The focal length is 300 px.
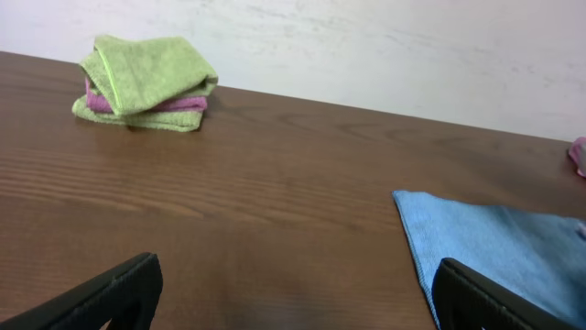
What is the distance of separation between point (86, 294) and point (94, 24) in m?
0.656

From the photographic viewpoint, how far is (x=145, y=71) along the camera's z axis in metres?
0.402

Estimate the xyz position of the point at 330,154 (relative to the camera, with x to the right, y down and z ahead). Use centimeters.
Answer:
(5.4, -1.7, 47.1)

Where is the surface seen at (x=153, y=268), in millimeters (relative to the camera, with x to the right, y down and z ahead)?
(-44, 32, 92)

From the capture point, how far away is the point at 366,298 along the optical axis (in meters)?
0.276

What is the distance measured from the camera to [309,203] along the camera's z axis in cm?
36.7

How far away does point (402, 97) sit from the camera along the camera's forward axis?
67.0 cm

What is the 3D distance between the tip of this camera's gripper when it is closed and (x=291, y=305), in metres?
0.184

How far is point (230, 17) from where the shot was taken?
0.562 meters

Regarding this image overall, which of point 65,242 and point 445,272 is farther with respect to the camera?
point 65,242

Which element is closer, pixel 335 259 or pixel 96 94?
pixel 335 259

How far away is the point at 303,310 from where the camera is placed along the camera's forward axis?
0.256 m

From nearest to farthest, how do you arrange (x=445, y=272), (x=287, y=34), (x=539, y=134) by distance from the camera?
(x=445, y=272), (x=287, y=34), (x=539, y=134)

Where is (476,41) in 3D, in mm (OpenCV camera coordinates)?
(378, -258, 615)

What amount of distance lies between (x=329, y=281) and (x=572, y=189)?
0.535 m

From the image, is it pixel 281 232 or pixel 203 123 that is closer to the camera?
pixel 281 232

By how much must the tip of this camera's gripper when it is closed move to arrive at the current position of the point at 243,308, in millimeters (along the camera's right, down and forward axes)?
(-43, 85, 151)

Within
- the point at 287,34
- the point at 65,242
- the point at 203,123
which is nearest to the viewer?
the point at 65,242

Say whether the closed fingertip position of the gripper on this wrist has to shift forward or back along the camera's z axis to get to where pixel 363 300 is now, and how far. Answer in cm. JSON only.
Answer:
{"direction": "forward", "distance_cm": 17.9}

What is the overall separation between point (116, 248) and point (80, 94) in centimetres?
33.4

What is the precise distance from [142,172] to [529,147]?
30.38 inches

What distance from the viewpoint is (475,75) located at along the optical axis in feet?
2.145

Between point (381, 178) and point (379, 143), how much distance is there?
4.32 inches

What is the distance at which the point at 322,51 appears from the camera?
0.607 m

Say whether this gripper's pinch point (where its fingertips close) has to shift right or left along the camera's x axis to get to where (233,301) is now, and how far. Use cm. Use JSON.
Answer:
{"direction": "left", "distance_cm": 5.2}

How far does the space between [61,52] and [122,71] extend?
1.048ft

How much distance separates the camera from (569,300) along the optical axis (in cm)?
31.7
